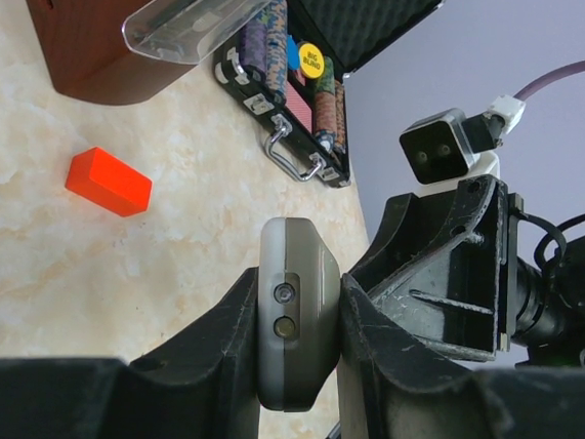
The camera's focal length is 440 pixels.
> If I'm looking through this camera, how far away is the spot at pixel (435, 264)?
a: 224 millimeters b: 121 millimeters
a
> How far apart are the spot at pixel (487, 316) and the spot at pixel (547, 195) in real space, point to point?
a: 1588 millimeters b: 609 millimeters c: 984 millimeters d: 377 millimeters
b
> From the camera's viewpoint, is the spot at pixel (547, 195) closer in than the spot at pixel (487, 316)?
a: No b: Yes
a
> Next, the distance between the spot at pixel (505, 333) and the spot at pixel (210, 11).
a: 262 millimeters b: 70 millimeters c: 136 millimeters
a
